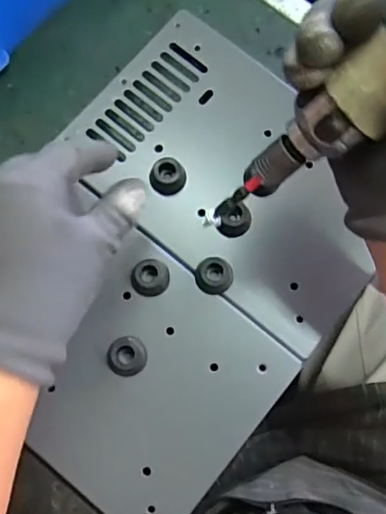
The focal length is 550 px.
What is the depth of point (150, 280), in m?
0.350
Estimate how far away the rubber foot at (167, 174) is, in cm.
37.3
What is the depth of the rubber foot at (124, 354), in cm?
34.7
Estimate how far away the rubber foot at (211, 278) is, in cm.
35.9
